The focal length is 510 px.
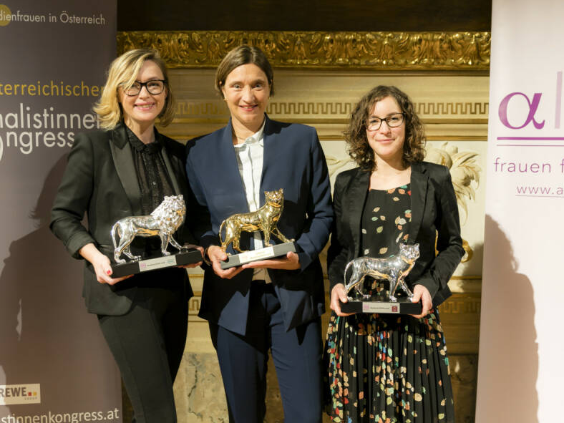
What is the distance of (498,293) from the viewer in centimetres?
282

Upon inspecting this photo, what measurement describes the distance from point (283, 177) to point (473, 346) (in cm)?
191

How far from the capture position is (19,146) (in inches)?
107

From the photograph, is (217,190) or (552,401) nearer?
(217,190)

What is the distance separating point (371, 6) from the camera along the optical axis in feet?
10.2

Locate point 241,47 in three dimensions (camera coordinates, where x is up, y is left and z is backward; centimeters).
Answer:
(68, 17, -211)

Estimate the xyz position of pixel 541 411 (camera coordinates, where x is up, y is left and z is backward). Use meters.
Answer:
(-1.10, -1.43, -2.81)

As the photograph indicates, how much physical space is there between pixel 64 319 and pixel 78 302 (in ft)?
0.39

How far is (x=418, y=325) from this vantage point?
7.02 ft

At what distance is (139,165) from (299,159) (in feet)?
2.19

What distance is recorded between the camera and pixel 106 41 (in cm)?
272

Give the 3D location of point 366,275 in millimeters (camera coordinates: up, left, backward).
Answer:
(-268, -353, -2119)

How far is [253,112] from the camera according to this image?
2.12m

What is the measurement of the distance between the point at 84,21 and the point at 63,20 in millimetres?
108

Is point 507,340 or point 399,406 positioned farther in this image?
point 507,340

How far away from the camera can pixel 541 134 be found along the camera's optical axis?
2690 millimetres

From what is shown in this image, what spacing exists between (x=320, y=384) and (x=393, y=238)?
28.6 inches

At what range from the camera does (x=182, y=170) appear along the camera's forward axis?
2.22m

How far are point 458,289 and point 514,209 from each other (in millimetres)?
688

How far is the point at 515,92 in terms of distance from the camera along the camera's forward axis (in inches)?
107

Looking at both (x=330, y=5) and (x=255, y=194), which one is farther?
(x=330, y=5)
